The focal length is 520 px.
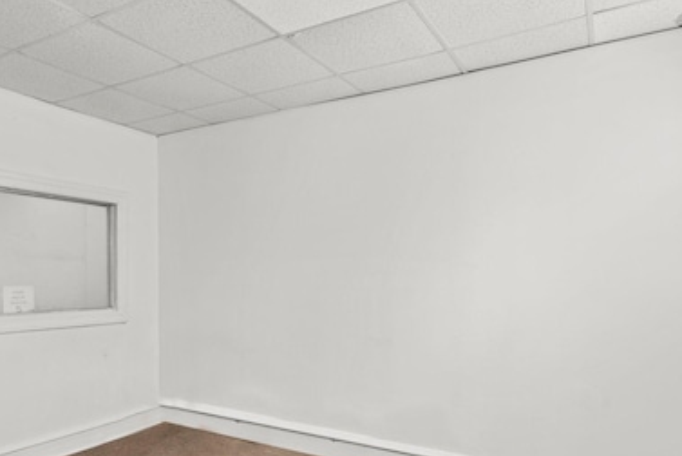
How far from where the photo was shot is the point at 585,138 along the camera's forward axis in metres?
3.31

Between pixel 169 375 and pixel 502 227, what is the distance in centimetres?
307

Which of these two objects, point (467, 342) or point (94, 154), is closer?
point (467, 342)

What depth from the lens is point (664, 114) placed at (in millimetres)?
3146

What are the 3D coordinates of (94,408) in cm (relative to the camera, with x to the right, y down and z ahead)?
(-200, 146, 388)

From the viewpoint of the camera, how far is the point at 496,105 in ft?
11.6

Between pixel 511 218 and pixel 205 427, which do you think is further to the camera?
pixel 205 427

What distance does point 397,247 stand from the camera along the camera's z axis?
3742 mm

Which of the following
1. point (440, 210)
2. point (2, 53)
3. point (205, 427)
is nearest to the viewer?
point (2, 53)

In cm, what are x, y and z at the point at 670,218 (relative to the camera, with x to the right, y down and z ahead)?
(171, -3, 308)

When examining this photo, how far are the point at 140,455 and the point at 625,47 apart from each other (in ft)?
13.4

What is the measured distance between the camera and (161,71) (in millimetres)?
3340

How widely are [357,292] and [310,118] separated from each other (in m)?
1.39

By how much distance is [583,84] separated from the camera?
3.34 metres

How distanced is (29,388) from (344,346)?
2.32 m

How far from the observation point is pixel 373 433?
3.68 meters

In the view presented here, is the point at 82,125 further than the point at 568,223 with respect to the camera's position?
Yes

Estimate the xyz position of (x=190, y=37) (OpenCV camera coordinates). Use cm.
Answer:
(-84, -104, 291)

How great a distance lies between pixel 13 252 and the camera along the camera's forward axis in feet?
13.6

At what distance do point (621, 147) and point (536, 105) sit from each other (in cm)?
53

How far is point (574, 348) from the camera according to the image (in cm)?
321

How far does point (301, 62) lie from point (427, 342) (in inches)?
78.6

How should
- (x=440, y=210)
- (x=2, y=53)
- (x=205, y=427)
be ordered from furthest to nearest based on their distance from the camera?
(x=205, y=427), (x=440, y=210), (x=2, y=53)
